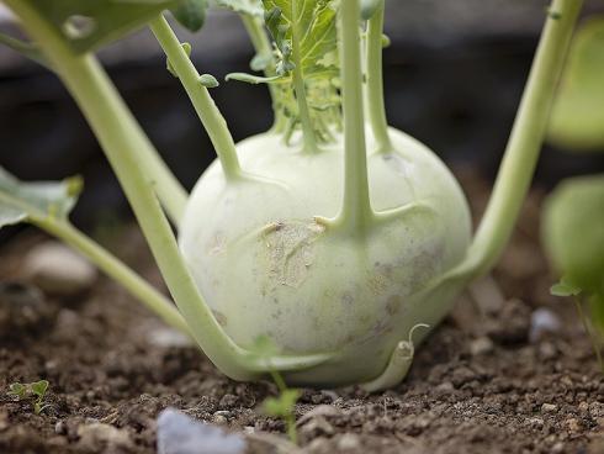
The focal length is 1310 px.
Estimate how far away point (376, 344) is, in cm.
40.4
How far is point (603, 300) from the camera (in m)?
0.353
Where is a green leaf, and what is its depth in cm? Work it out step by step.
Pixel: (281, 404)
Edges: (264, 411), (300, 394)
Size in the image = sqrt((300 - 264)**2 + (411 - 394)**2) = 40 px
Real size ~ 1.0 cm
Depth = focal length * real size / size in the image = 1310 * 1.0 / 40 = 32.8 cm
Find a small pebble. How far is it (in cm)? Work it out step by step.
Pixel: (58, 269)
Edges: (24, 259), (94, 280)
Size in the image = sqrt((94 - 24)**2 + (280 - 259)**2) = 73 px
Real size ~ 3.2 cm
Depth = focal length * real size / size in the image = 1310 * 3.2 / 73 = 57.4 cm
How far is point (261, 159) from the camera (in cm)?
41.5
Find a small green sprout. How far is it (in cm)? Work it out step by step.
Pixel: (285, 392)
Edges: (261, 336), (295, 443)
Size in the image = sqrt((295 - 261)**2 + (443 - 336)**2) = 112 px
Real size ~ 2.9 cm
Depth = focal length * real size / size in the image = 1310 * 2.9 / 112 = 33.9 cm
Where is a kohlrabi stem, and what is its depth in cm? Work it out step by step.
Pixel: (199, 98)
Edges: (157, 17), (239, 175)
Size in the image = sqrt((239 - 157)**2 + (175 - 17)**2) = 178 px
Real size ~ 5.2 cm
Depth = focal length * real size / size in the image = 1310 * 5.2 / 178 = 38.3 cm
